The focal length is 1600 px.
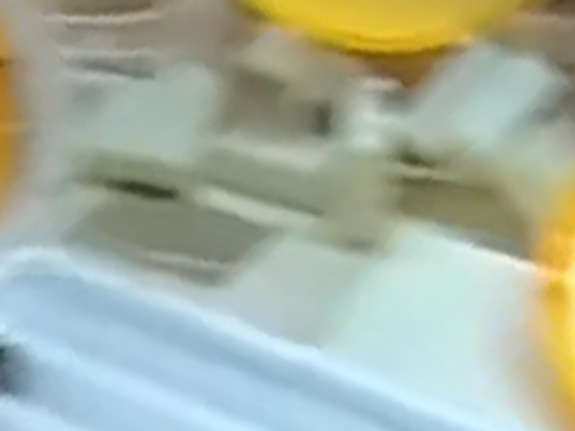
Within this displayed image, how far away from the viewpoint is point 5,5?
0.717m

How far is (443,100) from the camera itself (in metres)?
0.699

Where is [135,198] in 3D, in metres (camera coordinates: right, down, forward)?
(-0.070, -0.008, 0.742)

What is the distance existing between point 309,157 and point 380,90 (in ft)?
0.148

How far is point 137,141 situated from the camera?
2.464ft

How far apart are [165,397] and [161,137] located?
0.603 ft

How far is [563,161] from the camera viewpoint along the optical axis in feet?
2.365

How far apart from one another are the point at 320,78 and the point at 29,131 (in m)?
0.132

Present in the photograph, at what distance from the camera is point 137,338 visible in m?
0.609

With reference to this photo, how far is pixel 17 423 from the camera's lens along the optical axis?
582 mm

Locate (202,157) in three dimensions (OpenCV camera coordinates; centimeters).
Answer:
(-3.9, -2.6, 73.5)

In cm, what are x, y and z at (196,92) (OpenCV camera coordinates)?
(-4.2, -5.7, 74.5)

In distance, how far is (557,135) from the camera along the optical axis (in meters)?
0.716

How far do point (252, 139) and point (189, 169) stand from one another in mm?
33

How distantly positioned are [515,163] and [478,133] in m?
0.022

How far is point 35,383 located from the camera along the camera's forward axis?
0.598 m

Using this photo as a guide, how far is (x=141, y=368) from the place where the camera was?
23.80 inches

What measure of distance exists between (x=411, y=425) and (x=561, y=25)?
0.243 meters
